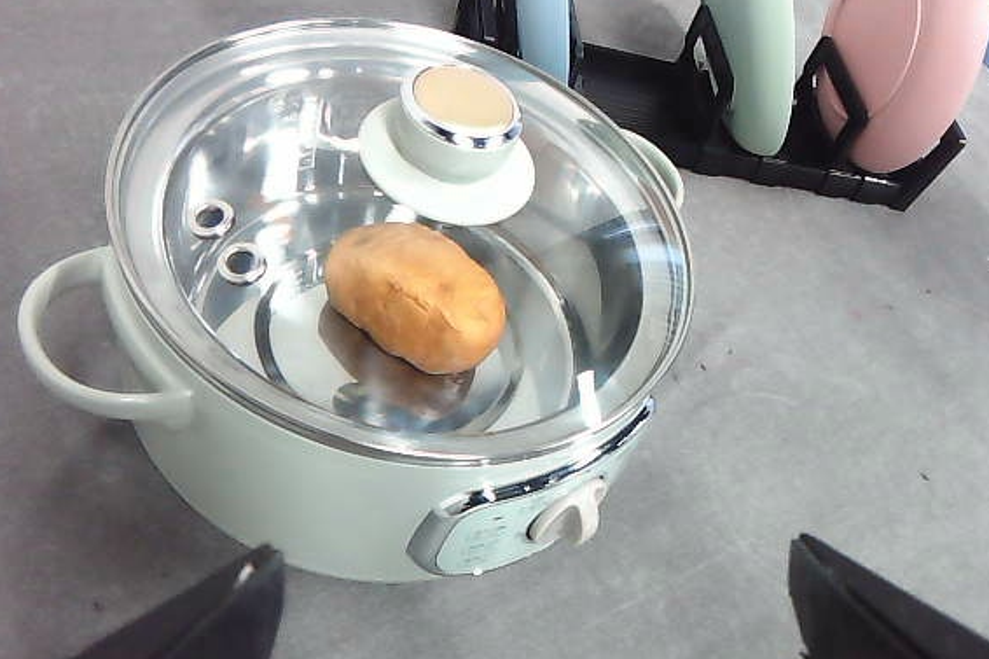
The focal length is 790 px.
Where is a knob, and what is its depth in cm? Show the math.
Location: (570, 520)
Opposite edges: (536, 543), (599, 503)
Apparent size = sqrt((599 - 536)^2 + (543 - 503)^2) = 75 px
Actual size ≈ 3.2 cm
Distance = focal length * actual size / apparent size = 790 * 3.2 / 75 = 33.7 cm
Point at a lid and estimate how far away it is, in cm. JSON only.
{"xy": [236, 173], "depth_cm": 37.0}
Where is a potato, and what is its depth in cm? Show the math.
Location: (399, 278)
Opposite edges: (344, 234), (488, 353)
Apparent size = sqrt((488 - 344)^2 + (353 - 234)^2) = 187 px
Actual size ≈ 9.0 cm
Distance = focal length * actual size / apparent size = 790 * 9.0 / 187 = 38.0 cm
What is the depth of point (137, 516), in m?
0.369
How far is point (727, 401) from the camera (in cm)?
52.2
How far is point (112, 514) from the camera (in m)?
0.366
